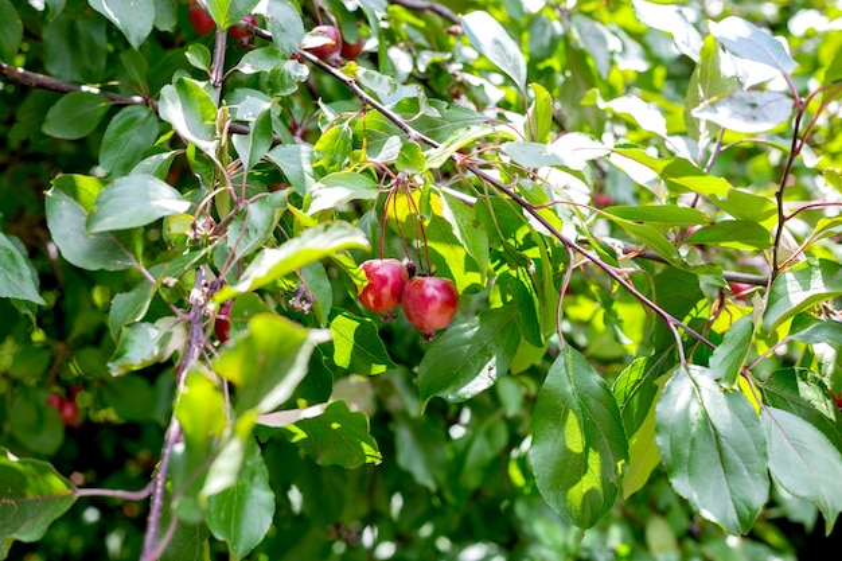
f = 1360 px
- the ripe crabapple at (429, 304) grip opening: 2.3 cm
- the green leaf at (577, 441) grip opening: 3.6 cm
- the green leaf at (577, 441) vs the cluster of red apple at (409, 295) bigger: The green leaf
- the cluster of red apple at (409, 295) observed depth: 55.0 cm
